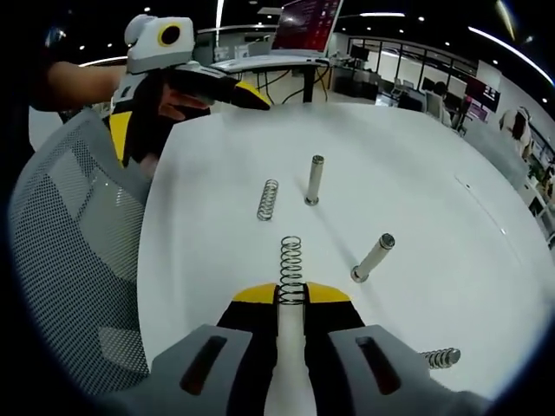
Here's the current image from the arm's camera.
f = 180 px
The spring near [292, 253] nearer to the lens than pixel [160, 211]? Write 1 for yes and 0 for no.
1

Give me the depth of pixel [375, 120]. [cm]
45.8 centimeters.

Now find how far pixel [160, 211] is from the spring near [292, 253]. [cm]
Straight line: 17.0 centimeters.

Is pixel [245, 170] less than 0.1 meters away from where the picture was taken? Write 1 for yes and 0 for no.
0

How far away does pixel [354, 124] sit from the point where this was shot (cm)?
About 40.7 centimeters.

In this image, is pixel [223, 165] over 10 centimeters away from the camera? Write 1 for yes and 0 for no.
1

